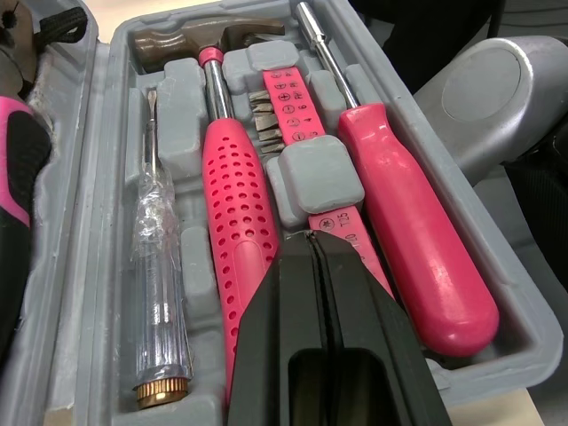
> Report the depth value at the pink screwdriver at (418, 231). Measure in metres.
0.099 metres
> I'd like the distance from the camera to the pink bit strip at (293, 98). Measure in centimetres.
14.4 centimetres
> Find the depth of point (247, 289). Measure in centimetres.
9.8 centimetres
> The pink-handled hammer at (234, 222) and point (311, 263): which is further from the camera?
The pink-handled hammer at (234, 222)
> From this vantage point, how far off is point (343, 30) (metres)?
0.176 metres
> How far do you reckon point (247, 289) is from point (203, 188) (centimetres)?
4.3 centimetres
